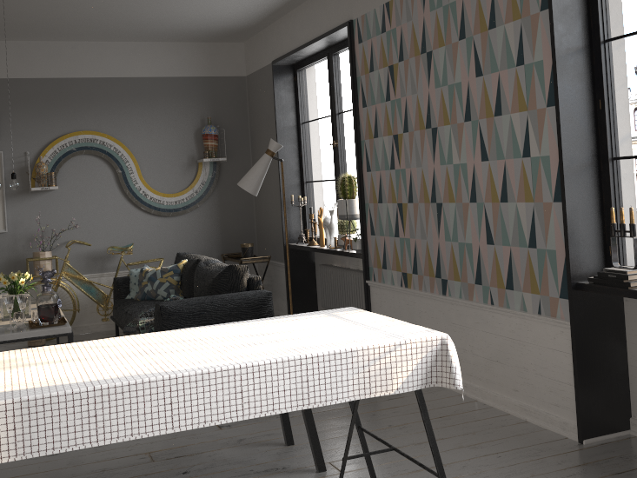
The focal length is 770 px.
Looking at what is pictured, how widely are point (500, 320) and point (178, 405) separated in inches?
98.8

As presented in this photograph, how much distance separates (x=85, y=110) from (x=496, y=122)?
193 inches

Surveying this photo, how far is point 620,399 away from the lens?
4.02m

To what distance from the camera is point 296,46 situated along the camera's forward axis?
23.0 feet

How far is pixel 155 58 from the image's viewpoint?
8.04 meters

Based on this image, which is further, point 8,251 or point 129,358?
point 8,251

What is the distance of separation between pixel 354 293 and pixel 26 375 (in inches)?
172

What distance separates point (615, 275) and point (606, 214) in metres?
0.41

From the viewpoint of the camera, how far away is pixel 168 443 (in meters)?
4.28

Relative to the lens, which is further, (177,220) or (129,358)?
(177,220)

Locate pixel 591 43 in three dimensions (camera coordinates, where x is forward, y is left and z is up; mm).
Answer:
(3877, -1382, 993)

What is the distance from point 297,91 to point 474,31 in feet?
11.0

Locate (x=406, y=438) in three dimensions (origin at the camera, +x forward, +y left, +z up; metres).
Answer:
(4.16, -0.46, -1.04)

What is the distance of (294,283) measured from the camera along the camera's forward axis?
7707 mm

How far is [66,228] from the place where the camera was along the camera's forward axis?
7773 millimetres

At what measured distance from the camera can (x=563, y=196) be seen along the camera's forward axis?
385 cm

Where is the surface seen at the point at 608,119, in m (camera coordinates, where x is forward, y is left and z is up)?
(3.85, -1.45, 0.60)

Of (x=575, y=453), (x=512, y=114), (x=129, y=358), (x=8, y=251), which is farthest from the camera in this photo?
(x=8, y=251)

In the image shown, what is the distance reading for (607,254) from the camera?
3.95m

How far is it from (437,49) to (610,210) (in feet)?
5.44

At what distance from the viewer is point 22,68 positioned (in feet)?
24.7

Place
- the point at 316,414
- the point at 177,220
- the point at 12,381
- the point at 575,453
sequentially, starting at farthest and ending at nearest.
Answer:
the point at 177,220, the point at 316,414, the point at 575,453, the point at 12,381

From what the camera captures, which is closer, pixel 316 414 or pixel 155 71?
pixel 316 414
